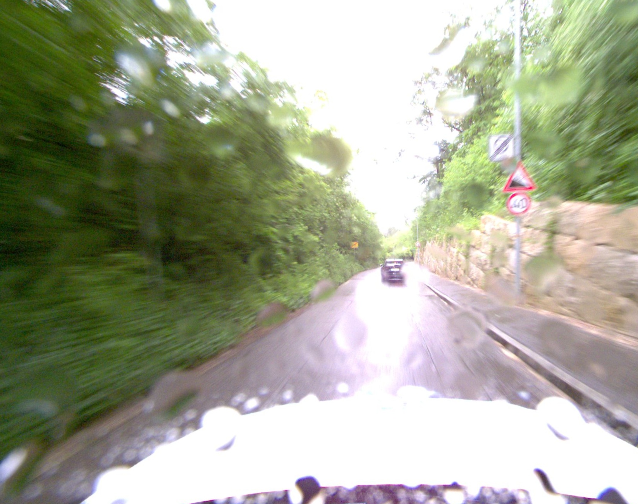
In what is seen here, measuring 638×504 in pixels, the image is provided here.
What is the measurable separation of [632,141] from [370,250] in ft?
165

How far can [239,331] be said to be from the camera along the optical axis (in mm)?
7688

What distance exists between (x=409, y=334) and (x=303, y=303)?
5106 millimetres

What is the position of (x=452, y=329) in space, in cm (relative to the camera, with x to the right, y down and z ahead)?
(289, 164, 766)

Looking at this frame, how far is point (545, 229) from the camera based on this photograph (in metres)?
8.12

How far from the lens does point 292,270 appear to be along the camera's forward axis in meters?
14.5

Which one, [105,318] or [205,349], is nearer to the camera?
[105,318]

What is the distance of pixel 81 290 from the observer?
4.98 metres

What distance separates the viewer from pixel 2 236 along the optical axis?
4.87 meters

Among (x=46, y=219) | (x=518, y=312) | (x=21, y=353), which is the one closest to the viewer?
(x=21, y=353)

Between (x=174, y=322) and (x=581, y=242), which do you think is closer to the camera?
(x=174, y=322)

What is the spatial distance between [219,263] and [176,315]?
382cm

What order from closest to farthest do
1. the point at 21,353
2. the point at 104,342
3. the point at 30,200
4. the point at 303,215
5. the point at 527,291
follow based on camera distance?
1. the point at 21,353
2. the point at 104,342
3. the point at 30,200
4. the point at 527,291
5. the point at 303,215

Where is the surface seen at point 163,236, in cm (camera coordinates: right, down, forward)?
(-302, -31, 830)

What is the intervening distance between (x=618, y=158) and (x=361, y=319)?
6.41 m

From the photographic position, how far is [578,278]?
6481 mm

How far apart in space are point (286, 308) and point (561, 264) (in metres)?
7.25

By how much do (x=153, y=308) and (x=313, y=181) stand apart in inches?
482

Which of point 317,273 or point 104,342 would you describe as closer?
point 104,342

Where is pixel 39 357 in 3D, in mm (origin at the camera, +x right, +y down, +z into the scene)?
(-2393, 924, 3825)

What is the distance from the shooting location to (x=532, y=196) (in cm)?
1003

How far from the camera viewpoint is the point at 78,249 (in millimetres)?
5607

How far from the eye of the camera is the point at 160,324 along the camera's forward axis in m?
5.46
